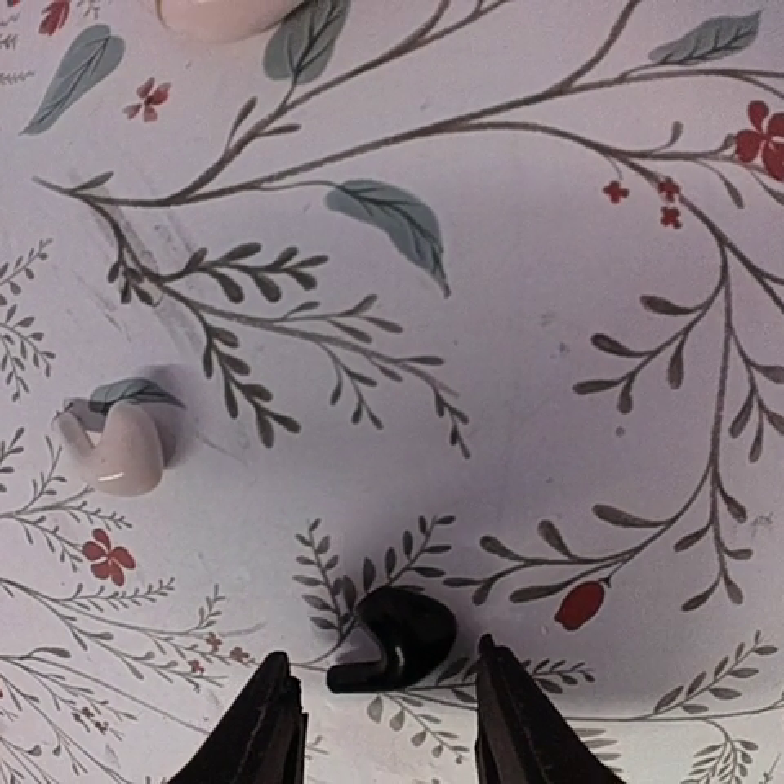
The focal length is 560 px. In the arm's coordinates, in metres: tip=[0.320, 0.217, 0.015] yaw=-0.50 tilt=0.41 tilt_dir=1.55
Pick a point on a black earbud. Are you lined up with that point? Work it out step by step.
Black earbud: at (414, 628)
Where the gripper would land: (390, 666)
Gap right in the image ≈ 0.004 m
Gap up in the image ≈ 0.008 m
Image right, in the arm's axes = (cos(yaw), sin(yaw)) = (cos(-0.50), sin(-0.50)) = (0.878, -0.479)
Image up, in the arm's axes = (-sin(yaw), cos(yaw)) = (0.479, 0.878)
Move = gap right * image right + gap up * image up = 0.004 * (0.878, -0.479) + 0.008 * (0.479, 0.878) = (0.007, 0.005) m
Goal = tip + move = (0.320, 0.217) + (0.007, 0.005) = (0.327, 0.222) m
Distance to move = sqrt(0.007^2 + 0.005^2) = 0.009 m
Lined up (within 0.02 m)? 0.009 < 0.02, so yes
